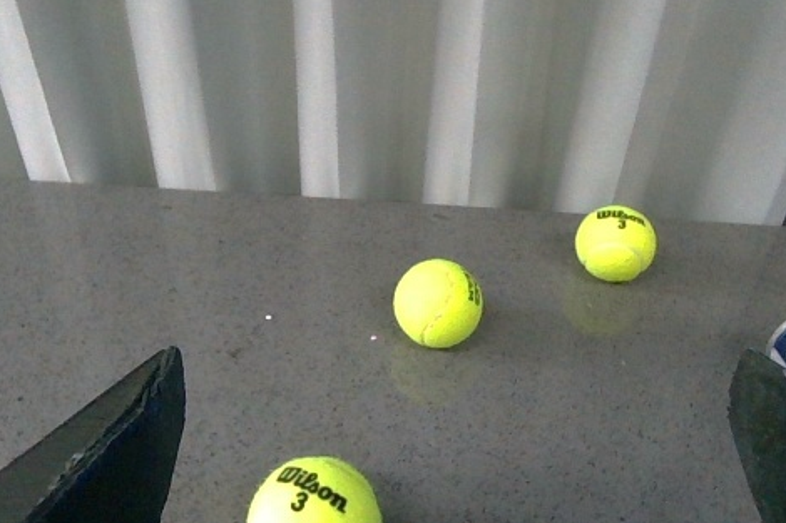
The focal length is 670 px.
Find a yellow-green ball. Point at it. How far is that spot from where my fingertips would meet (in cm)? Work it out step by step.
Where the fingertips would meet: at (449, 377), depth ≈ 10.2 cm
Yellow-green ball: at (616, 234), depth ≈ 57.4 cm
Forward = object depth - fingertip depth = 57.4 - 10.2 = 47.2 cm
Right of the fingertips ≈ 18.6 cm
Down from the fingertips ≈ -2.3 cm
Distance = sqrt(forward^2 + right^2 + down^2) = sqrt(47.2^2 + 18.6^2 + (-2.3)^2) = 50.8 cm
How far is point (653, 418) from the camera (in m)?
0.463
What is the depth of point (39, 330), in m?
0.504
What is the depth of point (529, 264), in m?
0.625
